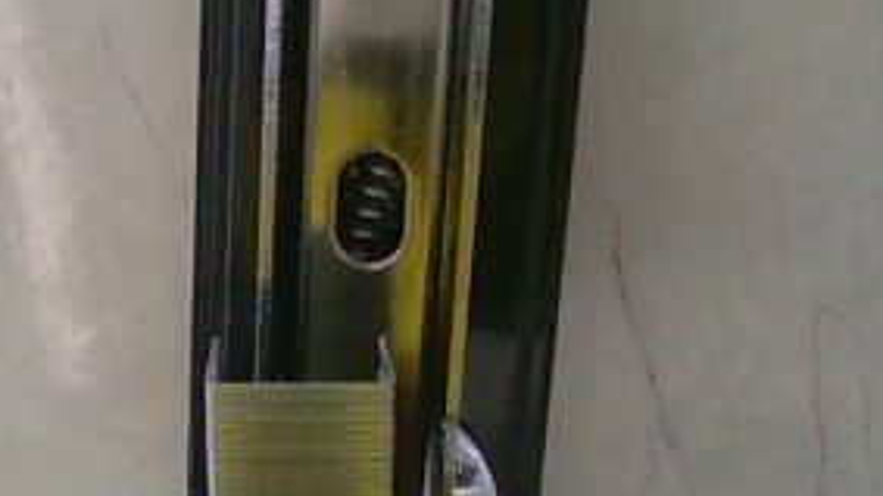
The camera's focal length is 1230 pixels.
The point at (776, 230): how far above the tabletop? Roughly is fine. Its height is 0 inches.
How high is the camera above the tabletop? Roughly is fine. The camera is at 5 inches.
